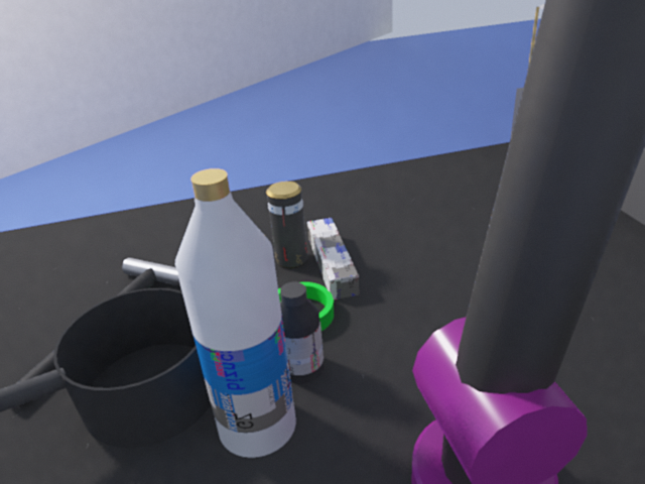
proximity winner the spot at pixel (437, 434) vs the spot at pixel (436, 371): The spot at pixel (436, 371).
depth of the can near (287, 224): 826 mm.
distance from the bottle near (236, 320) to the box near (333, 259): 357 mm.
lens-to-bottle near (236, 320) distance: 480 mm.
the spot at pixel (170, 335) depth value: 727 mm.
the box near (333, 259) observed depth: 822 mm.
